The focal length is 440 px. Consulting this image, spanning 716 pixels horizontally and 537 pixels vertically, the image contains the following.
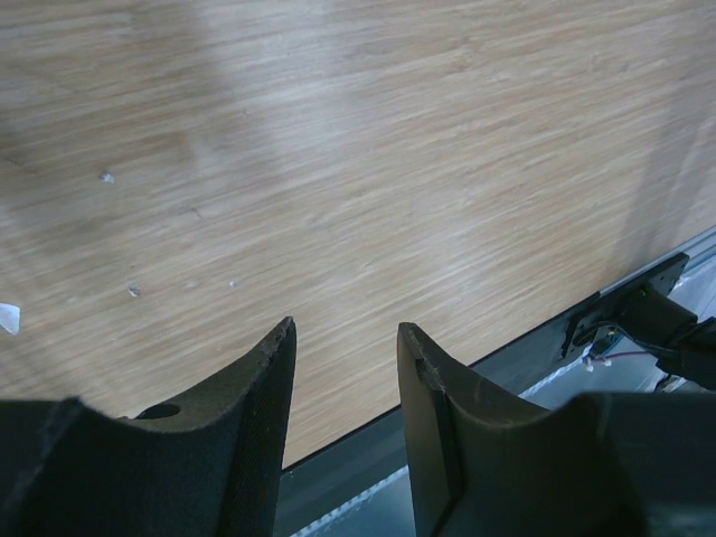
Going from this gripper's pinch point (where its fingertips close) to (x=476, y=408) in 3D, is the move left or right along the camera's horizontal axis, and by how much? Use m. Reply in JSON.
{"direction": "right", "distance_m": 0.022}

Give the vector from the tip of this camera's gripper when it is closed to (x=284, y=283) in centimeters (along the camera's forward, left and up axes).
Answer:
(9.0, 3.7, 1.1)

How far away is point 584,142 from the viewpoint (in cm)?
30.9

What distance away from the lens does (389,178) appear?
0.776 feet

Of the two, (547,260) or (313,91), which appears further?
(547,260)

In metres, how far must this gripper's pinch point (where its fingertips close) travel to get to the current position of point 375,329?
0.159

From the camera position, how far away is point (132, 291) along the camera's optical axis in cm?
19.6

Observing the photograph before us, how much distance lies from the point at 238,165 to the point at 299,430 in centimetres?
21.4

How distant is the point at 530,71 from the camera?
9.65 inches

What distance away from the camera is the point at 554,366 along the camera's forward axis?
1.704 ft

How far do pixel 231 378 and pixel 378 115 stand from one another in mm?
159

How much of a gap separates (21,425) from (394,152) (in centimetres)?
21.4

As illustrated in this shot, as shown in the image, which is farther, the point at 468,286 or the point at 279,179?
the point at 468,286

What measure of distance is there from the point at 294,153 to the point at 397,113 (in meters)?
0.056

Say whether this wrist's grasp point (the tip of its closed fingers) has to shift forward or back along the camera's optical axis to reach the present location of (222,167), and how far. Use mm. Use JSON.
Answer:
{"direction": "forward", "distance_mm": 37}

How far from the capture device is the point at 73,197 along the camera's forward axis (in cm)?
16.3

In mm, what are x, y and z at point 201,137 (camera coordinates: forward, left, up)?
(175, 63, 54)

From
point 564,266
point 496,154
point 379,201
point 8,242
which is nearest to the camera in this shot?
point 8,242

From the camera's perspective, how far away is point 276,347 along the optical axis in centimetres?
11.2

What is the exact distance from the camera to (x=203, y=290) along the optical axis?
215mm

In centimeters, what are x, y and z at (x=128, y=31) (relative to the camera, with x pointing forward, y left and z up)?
(14.4, 7.7, 7.9)

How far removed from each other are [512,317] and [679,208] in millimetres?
235

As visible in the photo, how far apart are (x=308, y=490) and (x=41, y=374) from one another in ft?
0.831

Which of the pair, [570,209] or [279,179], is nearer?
[279,179]

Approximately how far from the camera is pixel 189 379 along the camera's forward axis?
9.58 inches

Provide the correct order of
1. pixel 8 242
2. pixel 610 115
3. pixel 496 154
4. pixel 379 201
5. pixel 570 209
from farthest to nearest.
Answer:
pixel 570 209, pixel 610 115, pixel 496 154, pixel 379 201, pixel 8 242

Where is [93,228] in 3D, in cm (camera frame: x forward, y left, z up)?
(17.3, 10.6, 1.7)
